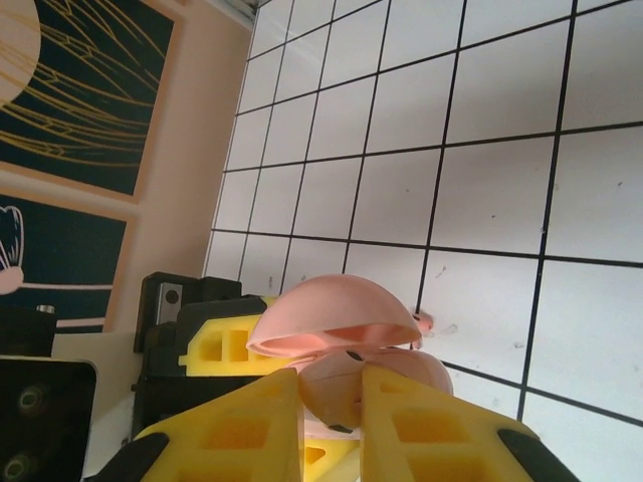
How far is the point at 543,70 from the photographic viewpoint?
329 millimetres

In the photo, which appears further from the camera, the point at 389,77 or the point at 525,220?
the point at 389,77

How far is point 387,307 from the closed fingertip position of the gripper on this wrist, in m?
0.024

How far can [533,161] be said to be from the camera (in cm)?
32.2

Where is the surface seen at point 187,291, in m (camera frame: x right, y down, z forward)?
(-0.060, 0.021, 0.176)

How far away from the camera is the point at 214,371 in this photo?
13.7cm

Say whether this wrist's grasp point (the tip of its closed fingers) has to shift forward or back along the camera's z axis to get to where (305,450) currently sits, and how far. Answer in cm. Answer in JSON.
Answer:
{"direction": "forward", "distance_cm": 1.9}

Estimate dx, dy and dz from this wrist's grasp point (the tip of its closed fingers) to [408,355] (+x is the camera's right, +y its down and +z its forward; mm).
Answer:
(20, -7, 6)

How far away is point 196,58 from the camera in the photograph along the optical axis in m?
0.702

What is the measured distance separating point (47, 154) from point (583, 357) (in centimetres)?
67.6

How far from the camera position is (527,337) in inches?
11.84

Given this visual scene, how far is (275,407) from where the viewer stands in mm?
72

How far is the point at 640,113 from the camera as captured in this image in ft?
0.909

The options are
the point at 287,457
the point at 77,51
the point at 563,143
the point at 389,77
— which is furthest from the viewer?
the point at 77,51

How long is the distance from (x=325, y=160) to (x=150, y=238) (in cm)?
35.1

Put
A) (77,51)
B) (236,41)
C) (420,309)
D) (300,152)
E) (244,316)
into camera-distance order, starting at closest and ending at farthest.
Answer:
(244,316), (420,309), (300,152), (77,51), (236,41)

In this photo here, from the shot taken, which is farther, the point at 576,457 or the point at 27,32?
the point at 27,32

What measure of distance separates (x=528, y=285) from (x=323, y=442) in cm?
25.7

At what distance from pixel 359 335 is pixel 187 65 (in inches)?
28.58

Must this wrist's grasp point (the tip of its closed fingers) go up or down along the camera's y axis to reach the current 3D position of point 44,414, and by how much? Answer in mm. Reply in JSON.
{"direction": "down", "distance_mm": 20}

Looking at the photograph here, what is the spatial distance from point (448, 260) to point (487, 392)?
0.114 meters

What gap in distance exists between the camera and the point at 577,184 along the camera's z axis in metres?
0.297

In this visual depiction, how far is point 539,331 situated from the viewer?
0.296 meters

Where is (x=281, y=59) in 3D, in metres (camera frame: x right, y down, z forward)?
(-0.061, -0.288, 0.614)

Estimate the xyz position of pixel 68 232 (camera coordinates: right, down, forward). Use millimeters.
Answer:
(-377, -19, 587)

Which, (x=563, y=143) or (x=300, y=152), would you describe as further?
(x=300, y=152)

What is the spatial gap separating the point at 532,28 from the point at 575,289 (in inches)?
8.99
